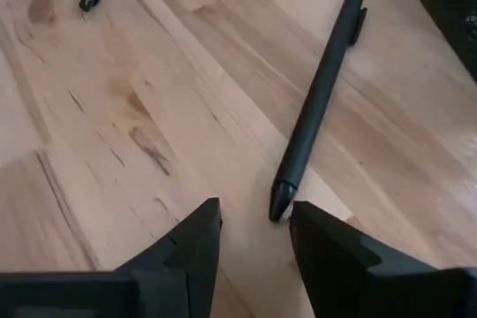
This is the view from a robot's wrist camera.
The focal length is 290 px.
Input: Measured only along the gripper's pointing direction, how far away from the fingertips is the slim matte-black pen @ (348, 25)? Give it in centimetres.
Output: 4.9 cm
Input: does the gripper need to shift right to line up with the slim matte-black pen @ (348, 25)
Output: yes
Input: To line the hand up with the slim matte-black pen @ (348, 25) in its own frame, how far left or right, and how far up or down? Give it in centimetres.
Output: right 4.3 cm / up 6.8 cm
